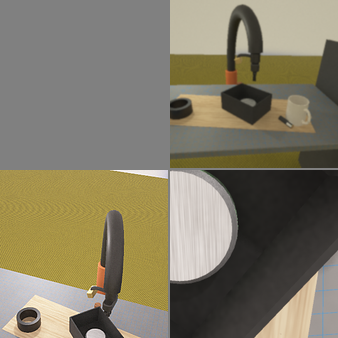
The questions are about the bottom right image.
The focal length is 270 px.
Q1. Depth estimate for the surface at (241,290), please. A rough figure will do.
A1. about 8 inches

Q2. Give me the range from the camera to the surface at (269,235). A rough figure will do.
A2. about 9 inches

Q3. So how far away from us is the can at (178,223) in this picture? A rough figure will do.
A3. about 7 inches

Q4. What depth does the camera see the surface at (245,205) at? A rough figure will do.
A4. about 8 inches

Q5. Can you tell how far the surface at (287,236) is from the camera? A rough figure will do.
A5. about 8 inches

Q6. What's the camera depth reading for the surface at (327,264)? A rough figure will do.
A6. about 9 inches

